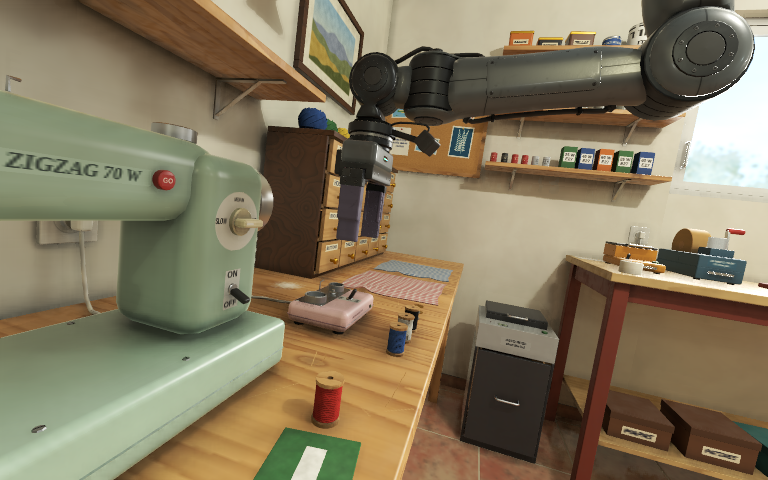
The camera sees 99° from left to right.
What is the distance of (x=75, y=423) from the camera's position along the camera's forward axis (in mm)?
219

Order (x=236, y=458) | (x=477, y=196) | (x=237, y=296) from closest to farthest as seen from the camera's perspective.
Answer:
(x=236, y=458), (x=237, y=296), (x=477, y=196)

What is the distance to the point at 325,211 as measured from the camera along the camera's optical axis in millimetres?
970

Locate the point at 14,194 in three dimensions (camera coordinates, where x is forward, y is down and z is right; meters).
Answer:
(0.207, -0.029, -0.232)

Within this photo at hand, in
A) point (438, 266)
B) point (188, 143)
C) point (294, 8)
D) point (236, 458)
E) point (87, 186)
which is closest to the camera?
point (87, 186)

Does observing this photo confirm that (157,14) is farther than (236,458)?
Yes

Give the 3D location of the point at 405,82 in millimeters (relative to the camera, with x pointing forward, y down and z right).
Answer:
(438, -210, 29)

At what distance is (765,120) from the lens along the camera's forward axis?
2.96 metres

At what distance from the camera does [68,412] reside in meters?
0.23

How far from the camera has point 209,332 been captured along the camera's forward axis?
0.38 metres

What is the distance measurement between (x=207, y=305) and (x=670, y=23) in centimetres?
57.9

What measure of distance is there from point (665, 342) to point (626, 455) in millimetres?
578

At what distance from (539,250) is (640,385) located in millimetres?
845

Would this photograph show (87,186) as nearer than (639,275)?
Yes

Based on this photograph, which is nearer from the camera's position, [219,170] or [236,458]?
[236,458]

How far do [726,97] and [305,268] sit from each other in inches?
165.21

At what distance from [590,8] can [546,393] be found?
186.6cm

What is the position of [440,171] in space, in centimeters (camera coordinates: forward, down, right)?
(188.8, -39.3, 32.4)

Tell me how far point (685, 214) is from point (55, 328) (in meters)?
2.21

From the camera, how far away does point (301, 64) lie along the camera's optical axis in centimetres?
110.5

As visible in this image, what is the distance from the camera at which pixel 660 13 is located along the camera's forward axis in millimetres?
374

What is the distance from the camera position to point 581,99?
1.310 ft

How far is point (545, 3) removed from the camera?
171.3cm
